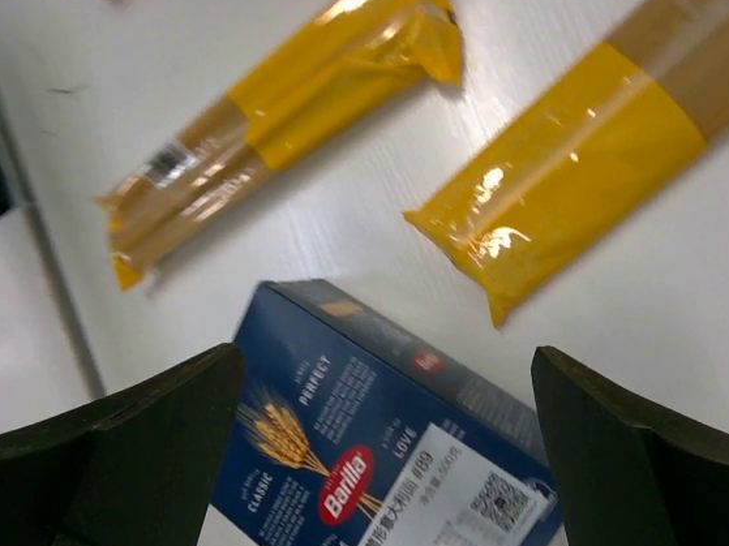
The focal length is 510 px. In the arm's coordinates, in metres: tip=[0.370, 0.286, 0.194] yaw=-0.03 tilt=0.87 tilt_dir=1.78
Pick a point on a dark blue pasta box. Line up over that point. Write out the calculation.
Dark blue pasta box: pixel (384, 471)
Going straight down, the gripper lands at: (477, 311)
Gap right in the image ≈ -0.036 m
Gap up in the image ≈ -0.076 m
Image right, in the arm's axes = (cos(yaw), sin(yaw)) = (cos(-0.03), sin(-0.03)) = (1.000, -0.030)
Image up, in the arm's axes = (-sin(yaw), cos(yaw)) = (0.030, 1.000)
Move = gap right * image right + gap up * image up = -0.036 * (1.000, -0.030) + (-0.076) * (0.030, 1.000) = (-0.038, -0.075) m
New position = tip + move = (0.370, 0.286) + (-0.038, -0.075) = (0.332, 0.211) m
Length of the move = sqrt((-0.038)^2 + (-0.075)^2) = 0.084 m
Lined up before the move (within 0.02 m)? 0.084 >= 0.02, so no
